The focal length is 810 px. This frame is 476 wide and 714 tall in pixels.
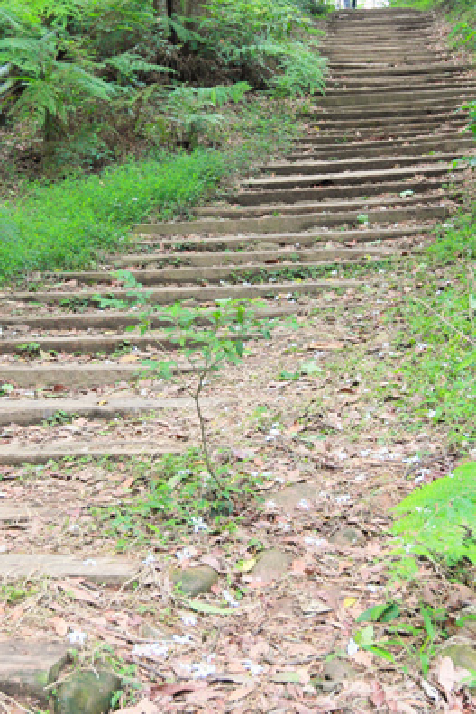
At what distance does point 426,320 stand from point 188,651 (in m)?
2.92

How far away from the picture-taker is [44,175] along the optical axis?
29.1 feet

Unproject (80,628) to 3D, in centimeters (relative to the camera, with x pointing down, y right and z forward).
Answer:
(86, -50, 265)

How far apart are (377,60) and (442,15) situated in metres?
4.31

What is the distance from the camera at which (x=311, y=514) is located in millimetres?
3276

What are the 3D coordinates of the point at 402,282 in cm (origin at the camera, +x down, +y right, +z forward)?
(-55, 120, 592)

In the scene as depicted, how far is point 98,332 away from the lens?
5.91m

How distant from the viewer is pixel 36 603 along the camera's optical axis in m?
2.79

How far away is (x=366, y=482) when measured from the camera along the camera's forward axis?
11.3ft

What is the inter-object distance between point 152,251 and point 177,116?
113 inches

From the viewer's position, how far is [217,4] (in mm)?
11095

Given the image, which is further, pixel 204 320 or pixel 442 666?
pixel 204 320

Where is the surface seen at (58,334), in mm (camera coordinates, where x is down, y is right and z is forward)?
(-167, -1307, 5889)

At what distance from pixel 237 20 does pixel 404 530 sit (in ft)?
33.0

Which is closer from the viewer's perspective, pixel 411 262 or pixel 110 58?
pixel 411 262

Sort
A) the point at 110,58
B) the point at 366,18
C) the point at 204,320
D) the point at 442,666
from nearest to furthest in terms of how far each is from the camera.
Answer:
the point at 442,666 < the point at 204,320 < the point at 110,58 < the point at 366,18

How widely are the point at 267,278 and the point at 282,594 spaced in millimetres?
4012

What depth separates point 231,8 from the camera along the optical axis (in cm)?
1113

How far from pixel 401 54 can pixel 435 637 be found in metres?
13.2

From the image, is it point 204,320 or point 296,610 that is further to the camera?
point 204,320

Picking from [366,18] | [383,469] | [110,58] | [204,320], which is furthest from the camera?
[366,18]

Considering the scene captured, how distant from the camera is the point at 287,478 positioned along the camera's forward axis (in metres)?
3.52

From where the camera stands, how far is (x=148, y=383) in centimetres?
498
